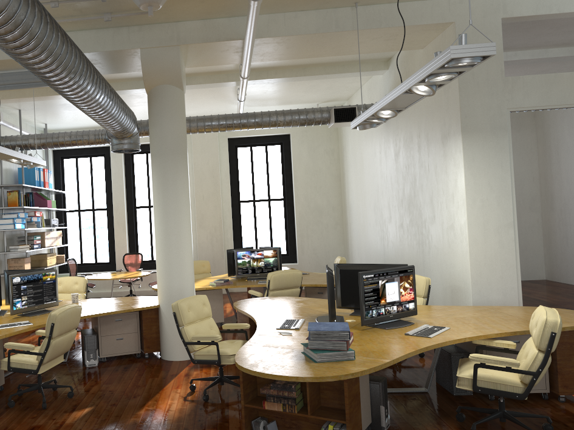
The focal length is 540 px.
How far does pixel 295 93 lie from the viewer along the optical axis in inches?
457

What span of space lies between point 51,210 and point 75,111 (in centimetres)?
249

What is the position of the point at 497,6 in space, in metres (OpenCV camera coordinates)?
(2.50, -2.55, 7.26)

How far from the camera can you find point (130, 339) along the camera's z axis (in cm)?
713

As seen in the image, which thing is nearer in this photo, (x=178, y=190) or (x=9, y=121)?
(x=178, y=190)

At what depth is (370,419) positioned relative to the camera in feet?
15.7

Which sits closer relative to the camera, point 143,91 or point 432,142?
point 432,142

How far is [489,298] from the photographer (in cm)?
722

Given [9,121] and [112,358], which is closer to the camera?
[112,358]

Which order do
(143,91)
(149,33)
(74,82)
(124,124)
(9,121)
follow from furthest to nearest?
(9,121) > (143,91) > (124,124) > (149,33) > (74,82)

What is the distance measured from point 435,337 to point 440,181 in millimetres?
3376

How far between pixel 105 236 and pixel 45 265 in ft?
25.7

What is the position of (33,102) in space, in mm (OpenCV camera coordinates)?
(-5068, -2285, 10121)

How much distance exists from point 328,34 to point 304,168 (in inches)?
274

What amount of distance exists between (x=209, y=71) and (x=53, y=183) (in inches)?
253

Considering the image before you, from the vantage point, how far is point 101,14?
6.24m

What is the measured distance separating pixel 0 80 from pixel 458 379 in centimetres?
664

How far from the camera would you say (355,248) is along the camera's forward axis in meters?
12.9

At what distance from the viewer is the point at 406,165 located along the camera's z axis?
922 centimetres

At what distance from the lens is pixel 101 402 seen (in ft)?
17.7

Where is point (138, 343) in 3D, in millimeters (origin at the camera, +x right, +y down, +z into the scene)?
(-2018, 1781, 7189)

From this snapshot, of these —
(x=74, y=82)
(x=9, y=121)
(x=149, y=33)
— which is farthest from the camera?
(x=9, y=121)

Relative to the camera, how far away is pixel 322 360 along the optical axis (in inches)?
165
